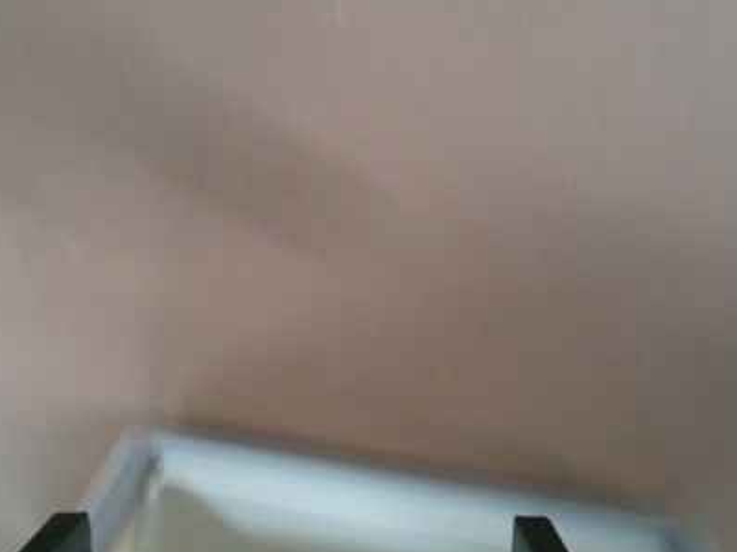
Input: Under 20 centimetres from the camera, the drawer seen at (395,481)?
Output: no
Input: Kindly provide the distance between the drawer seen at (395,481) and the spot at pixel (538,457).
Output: Straight-line distance, the drawer seen at (395,481) to the spot at pixel (538,457): 7.3 centimetres.
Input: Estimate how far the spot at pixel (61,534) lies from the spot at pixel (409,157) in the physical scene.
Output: From the spot at pixel (409,157) to the spot at pixel (61,534) it is 20.9 centimetres.
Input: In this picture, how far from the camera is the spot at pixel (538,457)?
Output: In this image, the depth of the spot at pixel (538,457) is roughly 35.4 centimetres.
